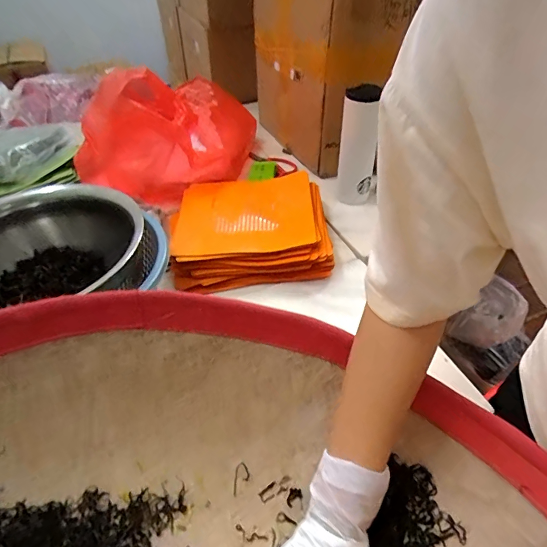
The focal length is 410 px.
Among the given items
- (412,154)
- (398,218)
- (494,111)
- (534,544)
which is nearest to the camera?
(494,111)

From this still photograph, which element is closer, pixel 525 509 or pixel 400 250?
pixel 400 250

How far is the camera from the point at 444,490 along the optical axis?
413 mm

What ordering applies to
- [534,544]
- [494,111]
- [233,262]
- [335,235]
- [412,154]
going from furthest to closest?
[335,235] > [233,262] > [534,544] > [412,154] > [494,111]

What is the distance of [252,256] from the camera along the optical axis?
26.12 inches

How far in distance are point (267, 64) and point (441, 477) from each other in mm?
966

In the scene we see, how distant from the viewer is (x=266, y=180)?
875 mm

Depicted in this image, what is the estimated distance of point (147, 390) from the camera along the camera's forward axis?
1.491 feet

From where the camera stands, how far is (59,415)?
43.3 cm

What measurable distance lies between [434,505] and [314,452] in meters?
0.13

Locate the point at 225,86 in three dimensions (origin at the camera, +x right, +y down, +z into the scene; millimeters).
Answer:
(-143, -551, 1203)

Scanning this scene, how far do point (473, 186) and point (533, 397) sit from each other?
0.27 m

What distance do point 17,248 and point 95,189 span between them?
5.88 inches

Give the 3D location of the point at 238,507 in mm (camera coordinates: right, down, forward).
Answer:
(-36, 243, 423)

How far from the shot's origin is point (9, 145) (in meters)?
0.88

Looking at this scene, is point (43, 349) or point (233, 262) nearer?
point (43, 349)

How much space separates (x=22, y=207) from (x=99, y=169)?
26.9 centimetres

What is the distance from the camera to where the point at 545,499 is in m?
0.38

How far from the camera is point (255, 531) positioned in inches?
16.16

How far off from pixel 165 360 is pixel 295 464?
184mm

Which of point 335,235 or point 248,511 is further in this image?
point 335,235

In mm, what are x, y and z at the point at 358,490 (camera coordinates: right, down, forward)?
(73, 187, 350)
